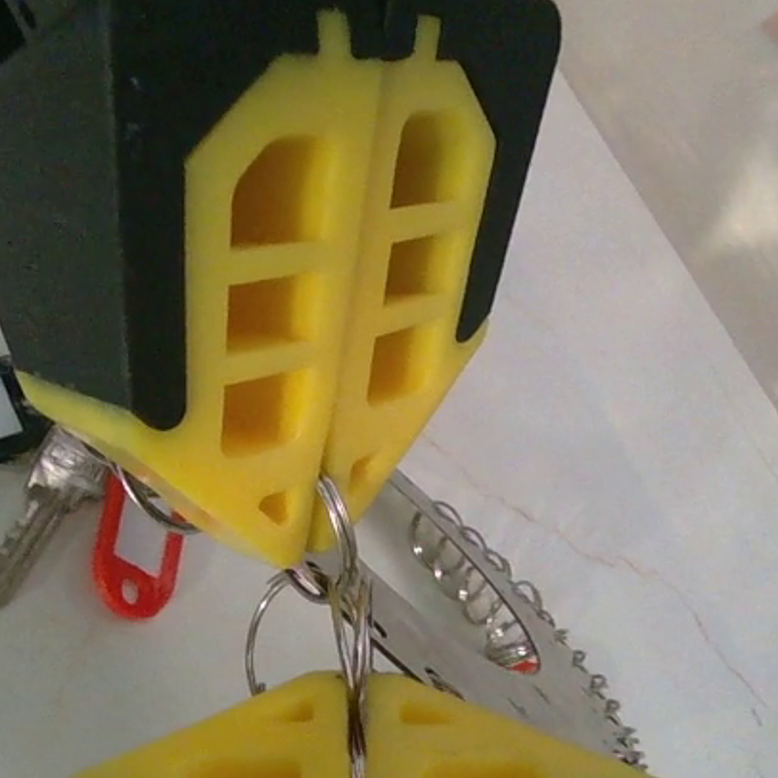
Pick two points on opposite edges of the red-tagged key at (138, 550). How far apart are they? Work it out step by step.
Physical size ≈ 2.0 cm
Opposite edges: (97, 542), (180, 558)
Size in the image = √((180 - 97)² + (558 - 542)²) = 85 px
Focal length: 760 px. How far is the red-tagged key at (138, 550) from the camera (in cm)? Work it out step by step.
Depth = focal length · physical size / size in the image = 760 · 2.0 / 85 = 17.9 cm
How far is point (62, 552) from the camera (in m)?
0.165
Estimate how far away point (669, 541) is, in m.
0.323
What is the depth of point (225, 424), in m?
0.089
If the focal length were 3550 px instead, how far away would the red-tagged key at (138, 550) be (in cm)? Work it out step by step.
Depth = focal length · physical size / size in the image = 3550 · 2.0 / 85 = 83.5 cm
